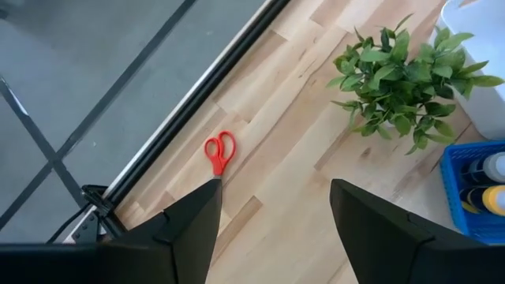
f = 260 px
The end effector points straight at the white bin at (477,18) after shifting 31 cm to the right and 10 cm up.
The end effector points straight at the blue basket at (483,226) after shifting 28 cm to the right and 15 cm down.
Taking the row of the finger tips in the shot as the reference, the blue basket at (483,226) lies below it.
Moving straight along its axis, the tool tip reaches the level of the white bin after 31 cm.
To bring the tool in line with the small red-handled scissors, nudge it left.
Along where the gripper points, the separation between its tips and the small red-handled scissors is 31 cm.
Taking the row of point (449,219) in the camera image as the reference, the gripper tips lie above it.
